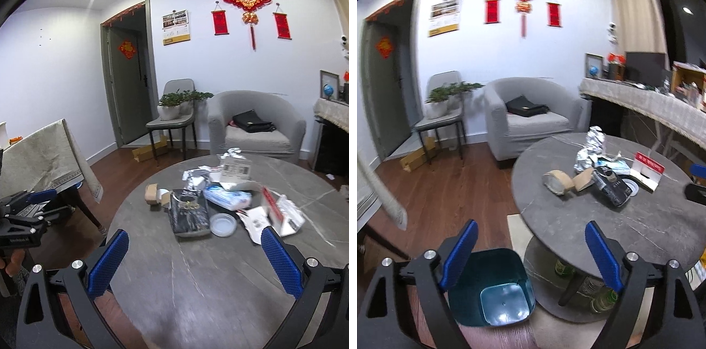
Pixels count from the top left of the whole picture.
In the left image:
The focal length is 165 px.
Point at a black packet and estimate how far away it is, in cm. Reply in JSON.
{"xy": [189, 217], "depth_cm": 23.5}
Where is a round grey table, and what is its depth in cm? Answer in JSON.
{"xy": [222, 274], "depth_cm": 18.1}
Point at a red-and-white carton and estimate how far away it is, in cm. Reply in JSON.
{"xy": [278, 215], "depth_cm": 21.2}
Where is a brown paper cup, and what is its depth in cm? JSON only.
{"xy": [153, 193], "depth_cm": 28.7}
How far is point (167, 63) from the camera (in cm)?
146.6
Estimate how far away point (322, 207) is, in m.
0.25
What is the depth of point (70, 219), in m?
1.03
